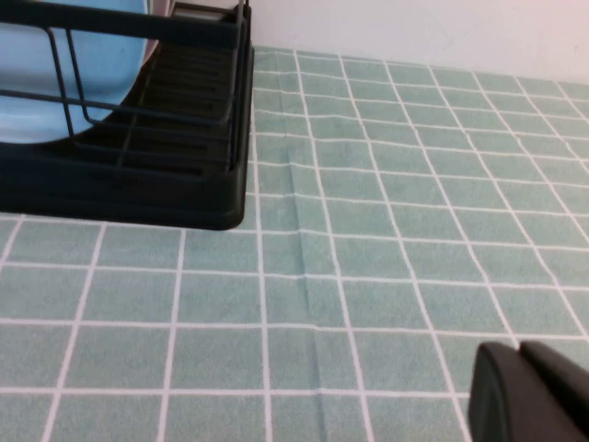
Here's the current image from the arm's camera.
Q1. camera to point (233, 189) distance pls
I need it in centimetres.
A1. 35.1 centimetres.

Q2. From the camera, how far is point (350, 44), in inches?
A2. 22.9 inches.

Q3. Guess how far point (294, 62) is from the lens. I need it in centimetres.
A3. 55.9 centimetres.

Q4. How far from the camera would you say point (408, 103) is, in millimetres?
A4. 527 millimetres.

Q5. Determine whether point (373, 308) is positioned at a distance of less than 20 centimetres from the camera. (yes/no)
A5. No.

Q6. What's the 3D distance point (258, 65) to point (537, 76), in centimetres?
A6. 31.0 centimetres.

